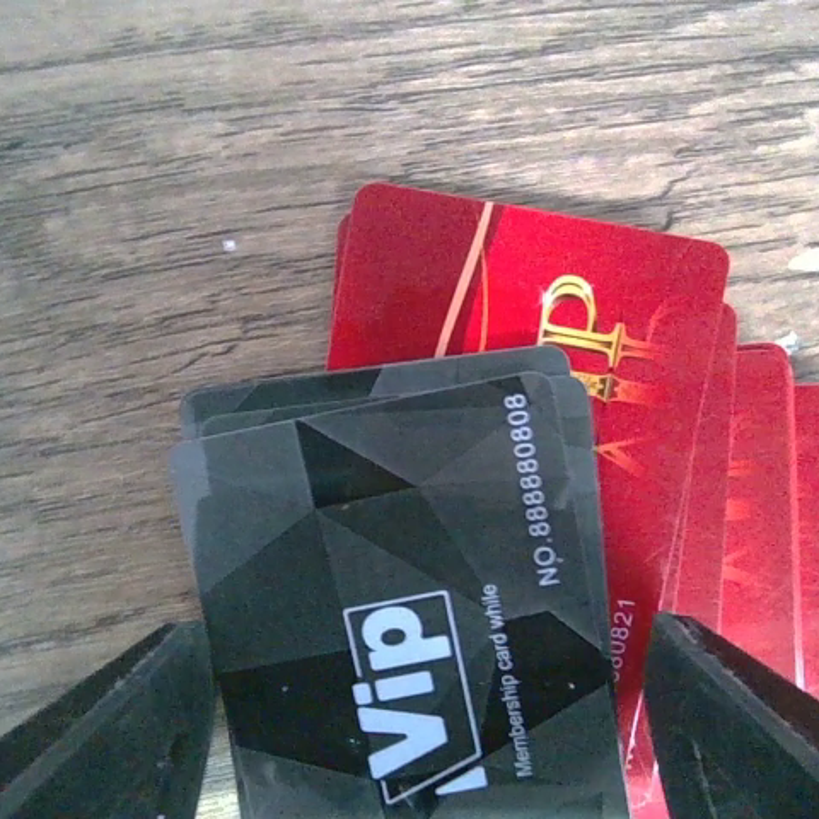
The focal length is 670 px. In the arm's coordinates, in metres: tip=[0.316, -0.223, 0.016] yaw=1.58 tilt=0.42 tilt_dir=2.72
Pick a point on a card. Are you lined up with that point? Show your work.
Card: pixel (410, 661)
Spot straight below the gripper: (431, 658)
Error right in the picture ~ -0.003 m
Error up in the picture ~ 0.000 m
Picture right, in the arm's axes = (cos(yaw), sin(yaw)) = (cos(1.58), sin(1.58)) = (-0.009, 1.000)
Picture up, in the arm's axes = (-sin(yaw), cos(yaw)) = (-1.000, -0.009)
Move = error right * picture right + error up * picture up = -0.003 * (-0.009, 1.000) + 0.000 * (-1.000, -0.009) = (0.000, -0.003) m
Goal = tip + move = (0.316, -0.223) + (0.000, -0.003) = (0.316, -0.226) m
Distance to move = sqrt(0.000**2 + (-0.003)**2) = 0.003 m
Lined up (within 0.02 m)? 0.003 < 0.02, so yes
